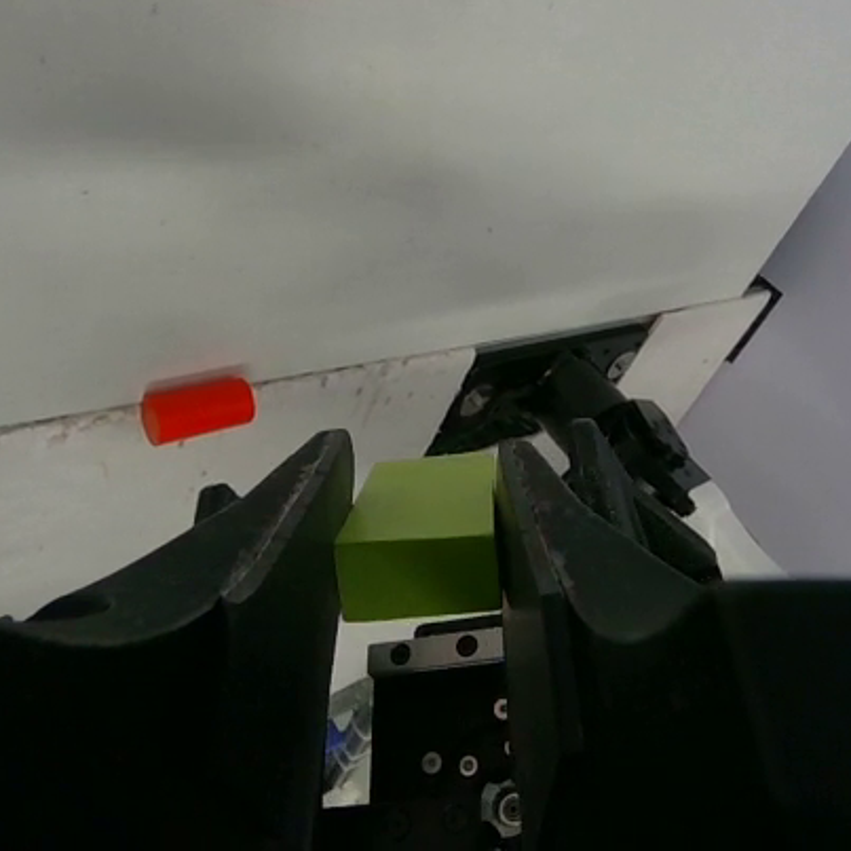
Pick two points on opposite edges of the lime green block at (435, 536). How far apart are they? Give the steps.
Real span ≈ 2.4 cm
Edges: (335, 540), (492, 535)
Span in the image = √((492 − 335)² + (540 − 535)²) = 157 px
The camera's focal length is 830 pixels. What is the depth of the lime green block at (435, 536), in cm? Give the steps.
Distance = focal length × real span ÷ span in the image = 830 × 2.4 ÷ 157 = 12.7 cm
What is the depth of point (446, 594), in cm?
12.5
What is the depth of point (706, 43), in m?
0.463
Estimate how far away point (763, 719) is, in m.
0.038
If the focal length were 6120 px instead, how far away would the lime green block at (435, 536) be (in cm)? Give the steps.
Distance = focal length × real span ÷ span in the image = 6120 × 2.4 ÷ 157 = 93.6 cm
